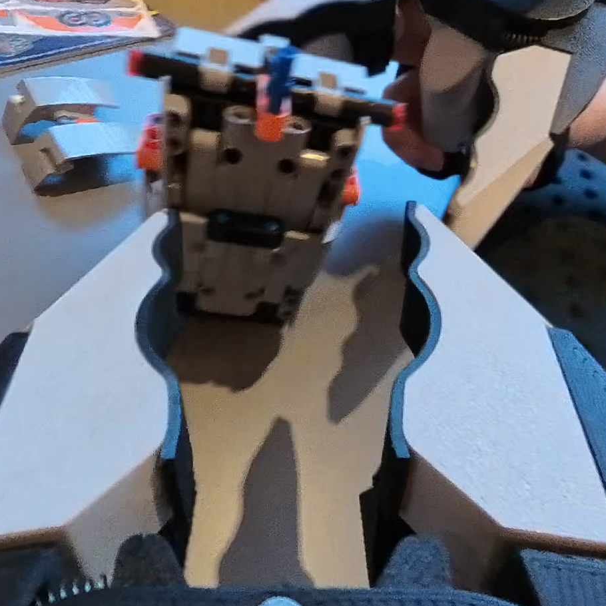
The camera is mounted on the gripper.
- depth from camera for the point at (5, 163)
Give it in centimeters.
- 25 cm
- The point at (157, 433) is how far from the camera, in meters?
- 0.08 m
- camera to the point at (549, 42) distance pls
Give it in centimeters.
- 19 cm
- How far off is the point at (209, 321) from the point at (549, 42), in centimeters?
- 17 cm
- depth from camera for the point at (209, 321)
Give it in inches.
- 9 in
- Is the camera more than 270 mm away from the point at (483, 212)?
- Nope
